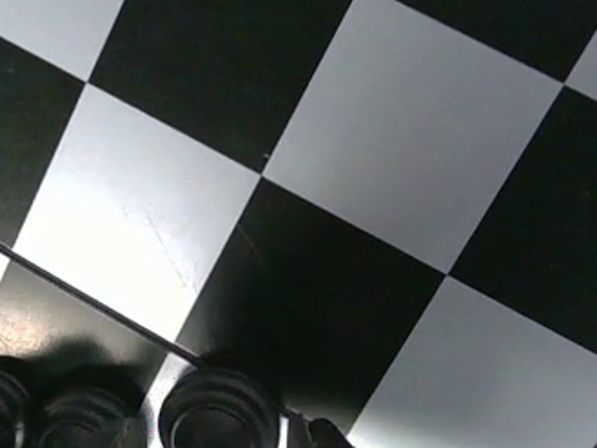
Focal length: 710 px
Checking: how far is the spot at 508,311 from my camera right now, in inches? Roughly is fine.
4 inches
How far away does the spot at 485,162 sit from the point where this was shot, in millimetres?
106 millimetres
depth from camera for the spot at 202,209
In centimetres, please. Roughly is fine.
11 centimetres
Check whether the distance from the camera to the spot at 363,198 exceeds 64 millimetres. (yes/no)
yes
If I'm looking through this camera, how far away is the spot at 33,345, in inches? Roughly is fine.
5 inches
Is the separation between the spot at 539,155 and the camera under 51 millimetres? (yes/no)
no
